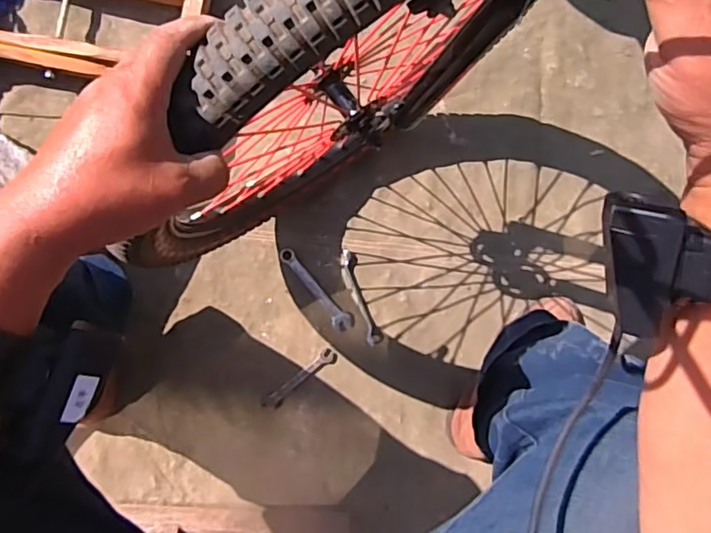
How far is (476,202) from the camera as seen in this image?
828 millimetres

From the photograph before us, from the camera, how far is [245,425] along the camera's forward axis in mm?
794

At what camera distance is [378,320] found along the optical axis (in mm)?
809

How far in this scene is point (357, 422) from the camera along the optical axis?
81.2cm

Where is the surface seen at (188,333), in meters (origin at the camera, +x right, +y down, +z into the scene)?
(-0.232, 0.087, 0.783)

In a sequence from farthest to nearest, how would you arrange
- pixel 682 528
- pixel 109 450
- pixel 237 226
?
pixel 109 450 → pixel 237 226 → pixel 682 528

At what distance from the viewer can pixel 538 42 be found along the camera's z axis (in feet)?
2.725

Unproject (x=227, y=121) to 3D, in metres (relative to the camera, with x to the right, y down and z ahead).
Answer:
(-0.076, -0.086, 0.319)

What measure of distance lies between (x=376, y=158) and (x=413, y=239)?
0.128 meters

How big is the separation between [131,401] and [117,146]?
0.570 meters

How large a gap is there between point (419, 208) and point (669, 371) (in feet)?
1.775

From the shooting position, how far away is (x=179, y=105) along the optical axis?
1.013 feet

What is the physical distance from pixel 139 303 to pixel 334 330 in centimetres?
26.7

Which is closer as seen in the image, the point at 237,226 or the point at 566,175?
the point at 237,226

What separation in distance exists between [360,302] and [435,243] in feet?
0.453

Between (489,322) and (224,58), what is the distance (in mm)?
600

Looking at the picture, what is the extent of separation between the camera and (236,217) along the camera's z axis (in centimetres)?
65.3

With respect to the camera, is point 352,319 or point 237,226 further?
point 352,319

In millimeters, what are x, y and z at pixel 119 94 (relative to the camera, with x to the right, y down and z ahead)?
(-126, -92, 284)

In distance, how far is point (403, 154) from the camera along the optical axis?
0.804 meters

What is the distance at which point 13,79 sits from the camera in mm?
727

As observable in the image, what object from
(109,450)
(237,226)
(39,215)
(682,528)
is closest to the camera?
(39,215)

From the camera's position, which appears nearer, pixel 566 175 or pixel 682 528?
pixel 682 528
